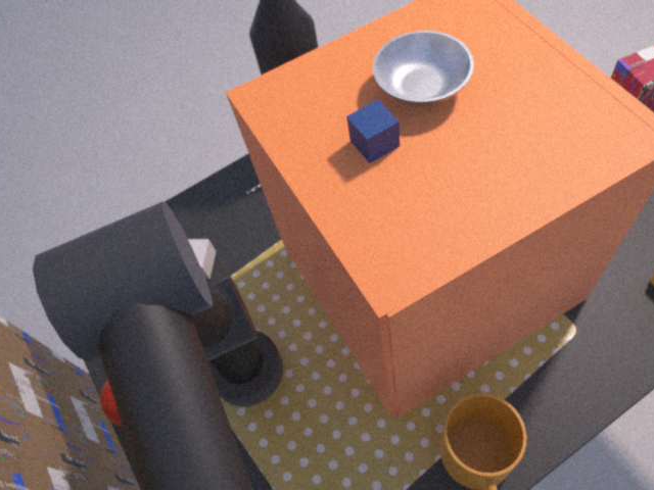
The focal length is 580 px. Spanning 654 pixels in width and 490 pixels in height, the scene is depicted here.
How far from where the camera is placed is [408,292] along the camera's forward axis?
462 millimetres

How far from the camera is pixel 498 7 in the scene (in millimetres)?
615

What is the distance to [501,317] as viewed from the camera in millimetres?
623

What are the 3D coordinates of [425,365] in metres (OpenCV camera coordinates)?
(0.105, 0.128, 0.612)

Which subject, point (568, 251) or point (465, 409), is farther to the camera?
point (465, 409)

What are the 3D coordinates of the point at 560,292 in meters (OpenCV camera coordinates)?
(0.274, 0.056, 0.673)

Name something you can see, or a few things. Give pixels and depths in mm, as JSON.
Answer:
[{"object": "block", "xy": [373, 131], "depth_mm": 506}, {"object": "bowl", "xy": [423, 67], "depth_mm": 579}]

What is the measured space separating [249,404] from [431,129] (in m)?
0.425

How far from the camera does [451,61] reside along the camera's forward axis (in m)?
0.568

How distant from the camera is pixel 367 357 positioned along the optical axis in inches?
25.43

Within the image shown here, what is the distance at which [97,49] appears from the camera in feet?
7.091

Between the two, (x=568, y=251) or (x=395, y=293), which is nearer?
(x=395, y=293)

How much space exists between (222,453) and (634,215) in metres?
0.483

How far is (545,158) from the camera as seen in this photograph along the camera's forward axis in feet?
1.672

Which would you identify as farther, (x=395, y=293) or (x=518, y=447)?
(x=518, y=447)

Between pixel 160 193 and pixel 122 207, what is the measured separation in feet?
0.402

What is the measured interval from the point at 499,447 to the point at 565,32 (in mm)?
1653

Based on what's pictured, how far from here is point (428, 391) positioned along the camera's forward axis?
0.705 meters
